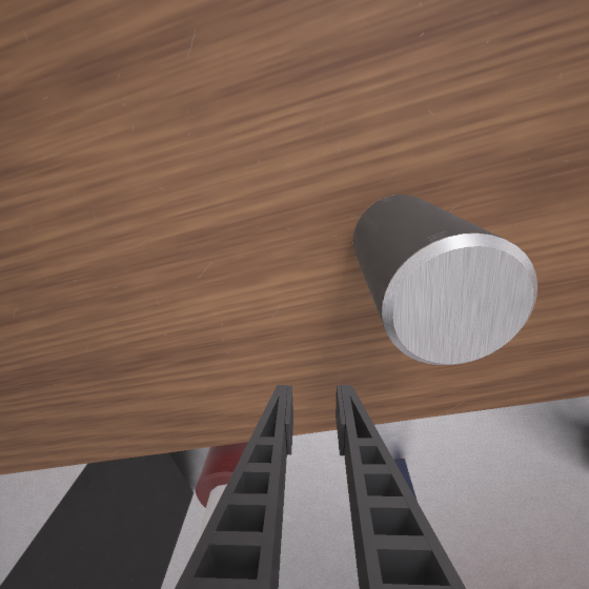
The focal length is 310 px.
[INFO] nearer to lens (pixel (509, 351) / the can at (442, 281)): The can at (442, 281).
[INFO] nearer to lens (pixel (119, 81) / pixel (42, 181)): Pixel (119, 81).
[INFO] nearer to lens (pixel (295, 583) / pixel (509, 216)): Pixel (509, 216).
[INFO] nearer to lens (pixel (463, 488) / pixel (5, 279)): Pixel (5, 279).
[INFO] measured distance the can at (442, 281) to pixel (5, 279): 35.9 cm.
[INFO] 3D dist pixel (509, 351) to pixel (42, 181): 42.3 cm.
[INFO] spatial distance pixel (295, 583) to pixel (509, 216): 247.5 cm.
